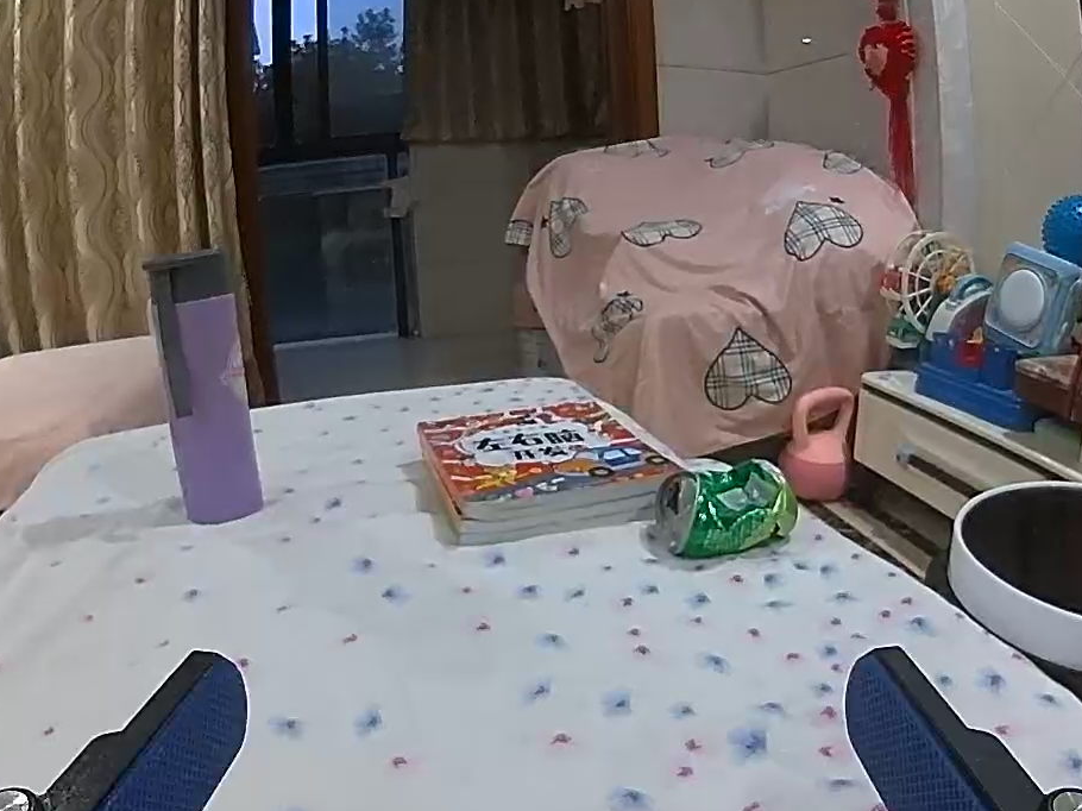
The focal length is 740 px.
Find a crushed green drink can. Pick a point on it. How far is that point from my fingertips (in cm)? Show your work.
Where the fingertips would meet: pixel (536, 636), depth ≈ 13.1 cm
Crushed green drink can: pixel (727, 505), depth ≈ 44.7 cm
Ahead = object depth − fingertip depth = 44.7 − 13.1 = 31.6 cm
Right of the fingertips ≈ 11.8 cm
Down from the fingertips ≈ 0.3 cm
Distance = √(ahead² + right² + down²) = √(31.6² + 11.8² + 0.3²) = 33.7 cm
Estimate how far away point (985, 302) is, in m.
1.337
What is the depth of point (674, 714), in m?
0.308
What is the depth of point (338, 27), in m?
3.319
